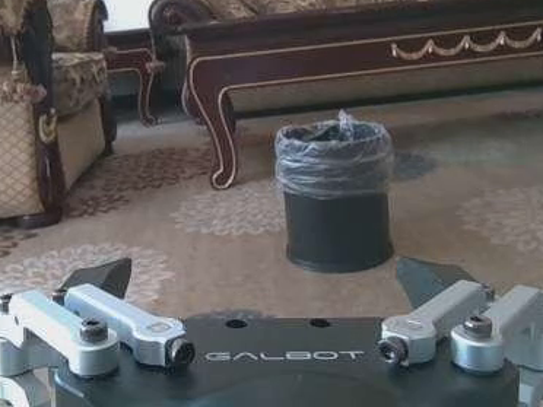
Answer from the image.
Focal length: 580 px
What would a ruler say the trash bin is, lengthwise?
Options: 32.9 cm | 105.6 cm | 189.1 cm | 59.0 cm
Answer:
32.9 cm
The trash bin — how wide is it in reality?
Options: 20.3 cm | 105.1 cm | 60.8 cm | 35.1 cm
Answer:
20.3 cm
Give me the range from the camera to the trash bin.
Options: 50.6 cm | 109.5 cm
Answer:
109.5 cm
